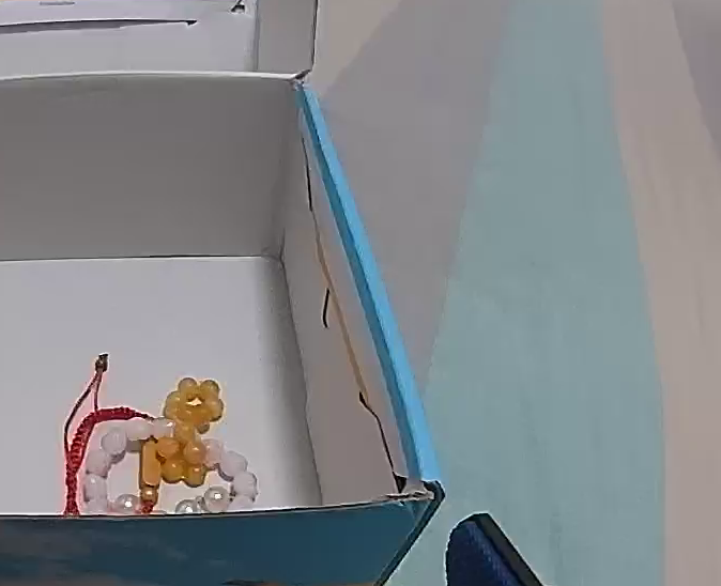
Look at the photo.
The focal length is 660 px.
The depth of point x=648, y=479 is 0.333 m.
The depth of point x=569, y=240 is 0.490 m.
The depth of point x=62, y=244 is 0.359 m.
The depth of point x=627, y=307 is 0.441 m.
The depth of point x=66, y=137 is 0.315 m.
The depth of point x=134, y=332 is 0.338 m.
